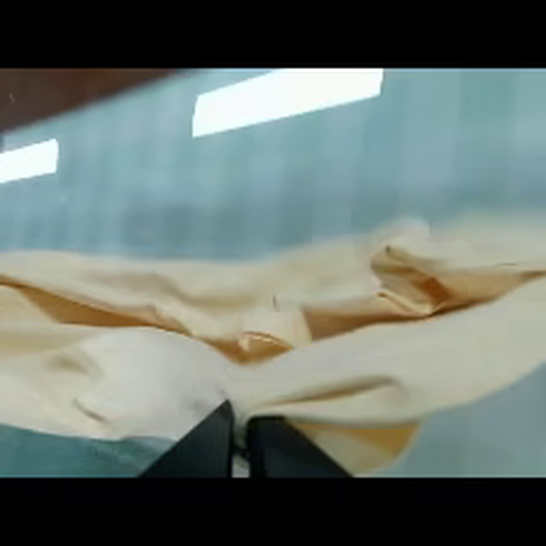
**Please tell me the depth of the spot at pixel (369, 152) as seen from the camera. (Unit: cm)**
45.5

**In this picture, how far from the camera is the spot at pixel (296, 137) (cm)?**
50.9

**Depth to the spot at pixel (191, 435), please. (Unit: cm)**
16.0

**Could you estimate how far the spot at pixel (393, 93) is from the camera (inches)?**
17.7

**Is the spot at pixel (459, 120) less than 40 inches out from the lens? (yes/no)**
yes

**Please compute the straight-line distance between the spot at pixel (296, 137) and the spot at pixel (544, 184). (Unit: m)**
0.217

